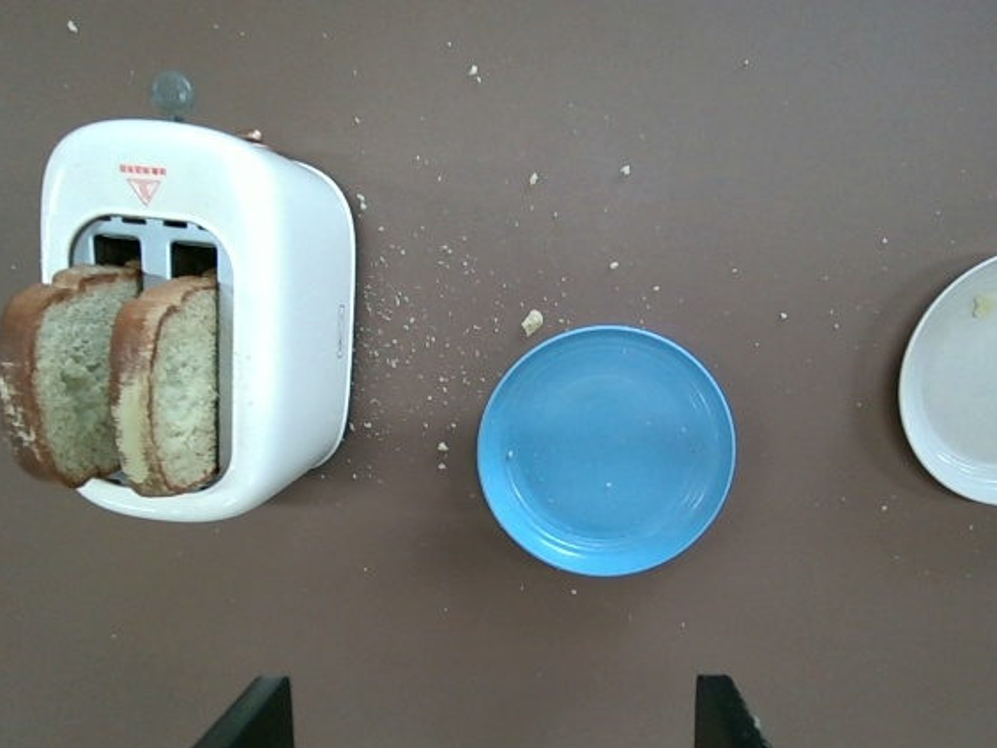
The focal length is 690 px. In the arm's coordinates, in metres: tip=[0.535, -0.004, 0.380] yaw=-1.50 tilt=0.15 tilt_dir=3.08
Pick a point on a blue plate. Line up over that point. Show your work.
Blue plate: at (607, 434)
Spot straight below the gripper: (535, 397)
Gap right in the image ≈ 0.055 m
Gap up in the image ≈ -0.031 m
Image right, in the arm's axes = (cos(yaw), sin(yaw)) = (cos(-1.50), sin(-1.50)) = (0.071, -0.997)
Image up, in the arm's axes = (-sin(yaw), cos(yaw)) = (0.997, 0.071)
Move = gap right × image right + gap up × image up = 0.055 × (0.071, -0.997) + (-0.031) × (0.997, 0.071) = (-0.027, -0.057) m
New position = tip + move = (0.535, -0.004) + (-0.027, -0.057) = (0.508, -0.061) m
Length of the move = √((-0.027)² + (-0.057)²) = 0.063 m
Lined up already (within 0.02 m)? 0.063 ≥ 0.02, so no
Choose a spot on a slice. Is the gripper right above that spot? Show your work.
Slice: at (52, 335)
Spot straight below the gripper: (535, 397)
Gap right in the image ≈ -0.219 m
Gap up in the image ≈ 0.073 m
Image right, in the arm's axes = (cos(yaw), sin(yaw)) = (cos(-1.50), sin(-1.50)) = (0.071, -0.997)
Image up, in the arm's axes = (-sin(yaw), cos(yaw)) = (0.997, 0.071)
Move = gap right × image right + gap up × image up = -0.219 × (0.071, -0.997) + 0.073 × (0.997, 0.071) = (0.057, 0.224) m
New position = tip + move = (0.535, -0.004) + (0.057, 0.224) = (0.592, 0.220) m
Length of the move = √(0.057² + 0.224²) = 0.231 m
Lined up (within 0.02 m)? 0.231 ≥ 0.02, so no
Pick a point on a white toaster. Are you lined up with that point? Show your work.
White toaster: at (190, 198)
Spot straight below the gripper: (535, 397)
Gap right in the image ≈ -0.175 m
Gap up in the image ≈ 0.138 m
Image right, in the arm's axes = (cos(yaw), sin(yaw)) = (cos(-1.50), sin(-1.50)) = (0.071, -0.997)
Image up, in the arm's axes = (-sin(yaw), cos(yaw)) = (0.997, 0.071)
Move = gap right × image right + gap up × image up = -0.175 × (0.071, -0.997) + 0.138 × (0.997, 0.071) = (0.125, 0.184) m
New position = tip + move = (0.535, -0.004) + (0.125, 0.184) = (0.660, 0.180) m
Length of the move = √(0.125² + 0.184²) = 0.222 m
Lined up (within 0.02 m)? 0.222 ≥ 0.02, so no
